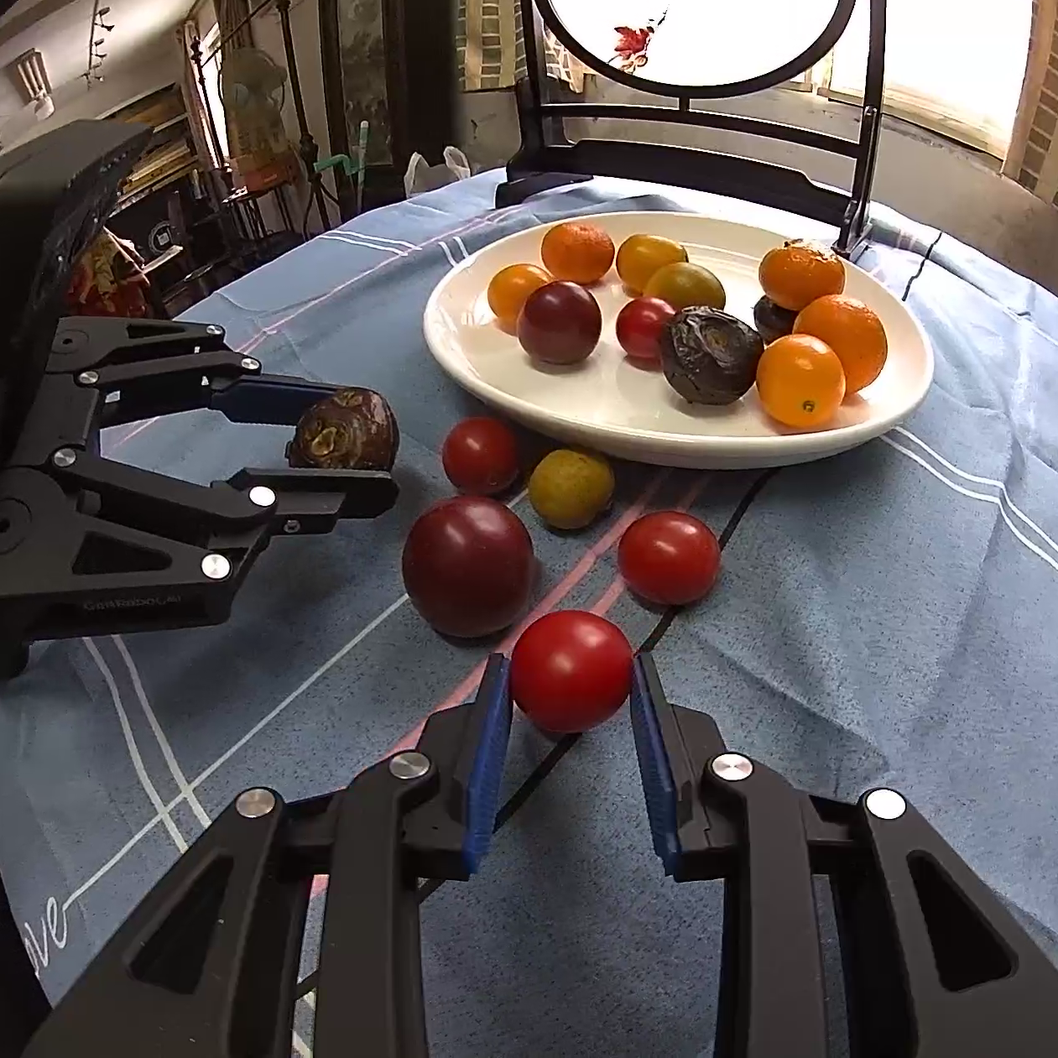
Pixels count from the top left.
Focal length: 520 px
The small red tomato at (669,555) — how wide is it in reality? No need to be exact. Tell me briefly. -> The small red tomato at (669,555) is roughly 3cm across.
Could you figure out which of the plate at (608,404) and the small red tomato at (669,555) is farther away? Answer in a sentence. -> Of the plate at (608,404) and the small red tomato at (669,555), the camera is farther from the plate.
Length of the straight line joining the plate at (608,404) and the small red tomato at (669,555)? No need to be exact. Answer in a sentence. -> The vector from the plate at (608,404) to the small red tomato at (669,555) has a length of 9cm.
